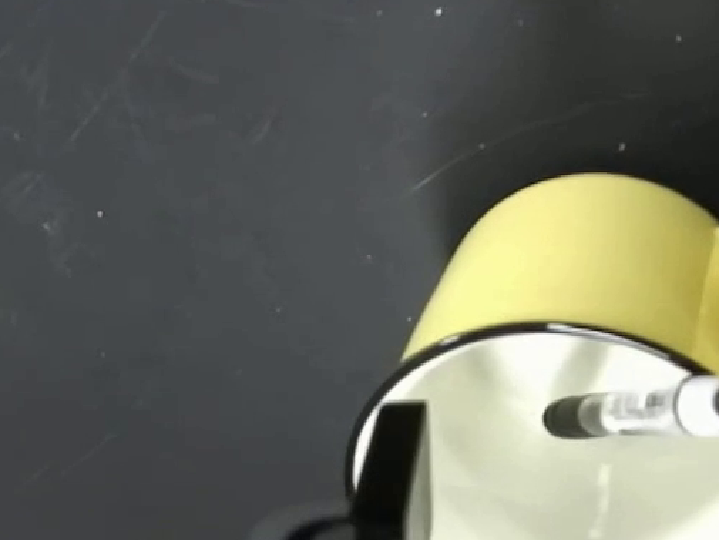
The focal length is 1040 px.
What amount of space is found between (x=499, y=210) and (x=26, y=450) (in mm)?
207

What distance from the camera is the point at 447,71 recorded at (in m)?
0.269

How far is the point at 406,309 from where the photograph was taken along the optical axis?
31.0cm

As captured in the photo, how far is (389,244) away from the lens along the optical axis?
0.300 m

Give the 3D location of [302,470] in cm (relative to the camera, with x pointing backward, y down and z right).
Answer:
(-35.6, 6.8, -1.8)

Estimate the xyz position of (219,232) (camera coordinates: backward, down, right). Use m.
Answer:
(-0.315, -0.011, -0.039)

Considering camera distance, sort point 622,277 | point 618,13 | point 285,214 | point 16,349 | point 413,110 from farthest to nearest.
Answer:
point 16,349
point 285,214
point 413,110
point 618,13
point 622,277

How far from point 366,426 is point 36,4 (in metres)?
0.152

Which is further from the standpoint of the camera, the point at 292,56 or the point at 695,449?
the point at 292,56

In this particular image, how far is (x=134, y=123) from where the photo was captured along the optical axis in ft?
0.996

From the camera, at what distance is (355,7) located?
0.268 m

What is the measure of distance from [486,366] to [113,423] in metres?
0.143

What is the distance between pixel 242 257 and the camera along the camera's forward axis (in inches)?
12.47

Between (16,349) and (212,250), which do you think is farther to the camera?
(16,349)

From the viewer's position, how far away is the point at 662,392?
192 millimetres

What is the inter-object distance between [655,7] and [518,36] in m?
0.034

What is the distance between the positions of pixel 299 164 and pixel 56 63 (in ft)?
0.230

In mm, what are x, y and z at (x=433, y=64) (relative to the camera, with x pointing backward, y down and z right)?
(-269, -52, 19)

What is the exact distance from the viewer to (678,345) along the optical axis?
0.195 metres

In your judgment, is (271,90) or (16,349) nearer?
(271,90)

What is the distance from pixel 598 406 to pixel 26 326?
0.654ft

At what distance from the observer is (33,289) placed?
1.134 feet

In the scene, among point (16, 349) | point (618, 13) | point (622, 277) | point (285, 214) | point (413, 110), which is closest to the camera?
point (622, 277)
